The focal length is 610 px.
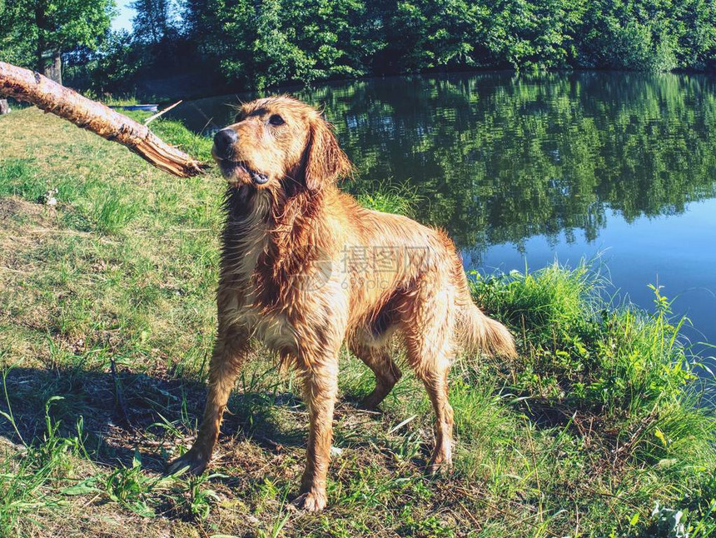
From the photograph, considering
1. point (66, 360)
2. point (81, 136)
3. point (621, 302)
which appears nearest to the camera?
point (66, 360)

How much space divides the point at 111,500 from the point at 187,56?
50677 mm

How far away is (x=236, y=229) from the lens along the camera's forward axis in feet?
10.9

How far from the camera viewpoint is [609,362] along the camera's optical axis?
201 inches

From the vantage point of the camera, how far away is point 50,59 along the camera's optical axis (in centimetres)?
3347

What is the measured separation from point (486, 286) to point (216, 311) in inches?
107

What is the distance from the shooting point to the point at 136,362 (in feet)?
13.9

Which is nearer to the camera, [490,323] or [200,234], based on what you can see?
[490,323]

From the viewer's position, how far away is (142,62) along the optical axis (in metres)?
44.9

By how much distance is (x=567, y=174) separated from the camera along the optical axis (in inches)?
484

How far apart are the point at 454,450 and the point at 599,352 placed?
6.36 ft

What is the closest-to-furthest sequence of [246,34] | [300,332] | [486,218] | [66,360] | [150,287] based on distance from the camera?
1. [300,332]
2. [66,360]
3. [150,287]
4. [486,218]
5. [246,34]

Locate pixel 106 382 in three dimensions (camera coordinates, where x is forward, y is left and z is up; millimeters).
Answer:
(3932, 1614, -728)

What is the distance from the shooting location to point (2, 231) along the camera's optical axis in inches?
222

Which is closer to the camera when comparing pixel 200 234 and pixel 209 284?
pixel 209 284

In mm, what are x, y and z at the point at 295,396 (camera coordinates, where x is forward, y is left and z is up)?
(4379, 443, -906)

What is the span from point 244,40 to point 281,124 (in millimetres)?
38939

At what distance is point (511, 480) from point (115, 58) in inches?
1872

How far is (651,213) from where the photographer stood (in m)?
9.99

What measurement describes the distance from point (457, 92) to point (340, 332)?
26952mm

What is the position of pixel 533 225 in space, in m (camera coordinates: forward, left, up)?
(9.70, -2.77, 0.69)

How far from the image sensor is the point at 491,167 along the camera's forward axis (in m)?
13.1

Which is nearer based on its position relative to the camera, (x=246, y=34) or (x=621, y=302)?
(x=621, y=302)
